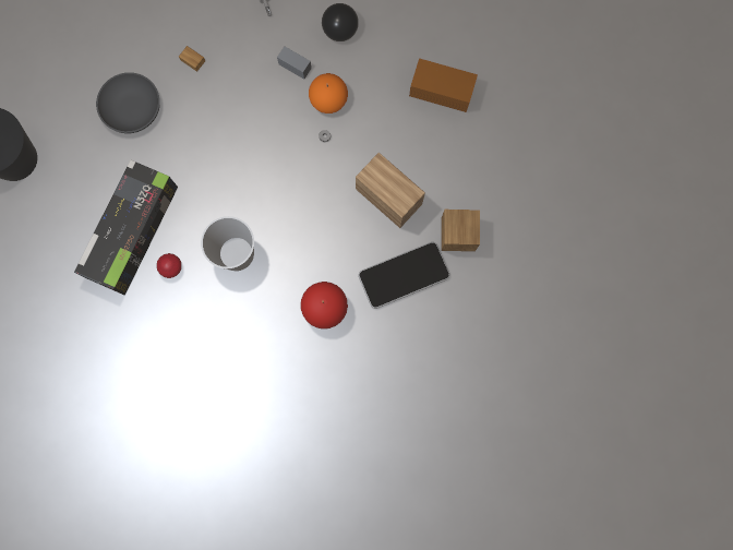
Q1. From the camera, how far is the ball at (169, 265)? Reply in plain English.
A1. Its depth is about 1.41 metres.

Q2. I want to know how far the ball at (169, 265) is from the surface at (125, 208). Reply in plain English.
A2. About 0.12 metres.

Q3. Using depth, how far is the phone at (404, 275) from the block at (389, 190)? Reply in plain English.
A3. My estimate is 0.15 metres.

Q4. how far away is the surface at (135, 102) from the camera in this shot
Reply in plain English.
A4. Looks like 1.50 metres.

